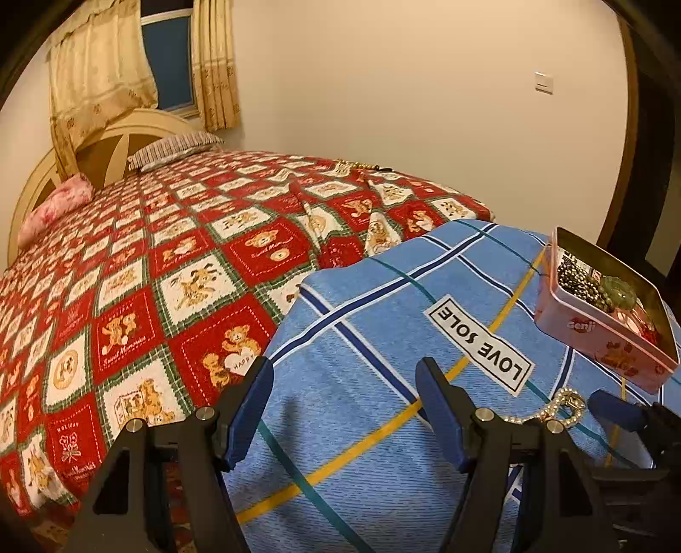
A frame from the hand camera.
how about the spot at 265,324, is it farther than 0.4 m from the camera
No

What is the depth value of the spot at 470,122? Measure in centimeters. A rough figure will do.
~100 cm

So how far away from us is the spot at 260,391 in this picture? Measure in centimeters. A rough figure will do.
~10 cm

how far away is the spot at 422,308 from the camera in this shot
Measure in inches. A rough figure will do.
~8 in

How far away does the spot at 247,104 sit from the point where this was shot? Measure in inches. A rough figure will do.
~64 in

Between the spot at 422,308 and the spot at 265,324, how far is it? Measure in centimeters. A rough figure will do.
~13 cm

